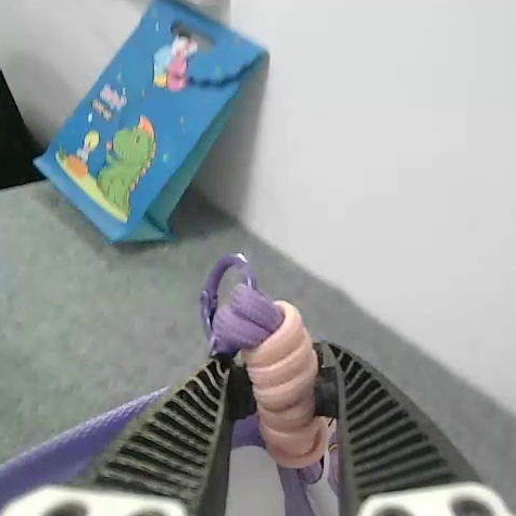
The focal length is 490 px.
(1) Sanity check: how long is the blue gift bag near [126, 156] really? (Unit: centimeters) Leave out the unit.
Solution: 27.1
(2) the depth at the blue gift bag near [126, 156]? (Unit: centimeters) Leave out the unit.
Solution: 57.3
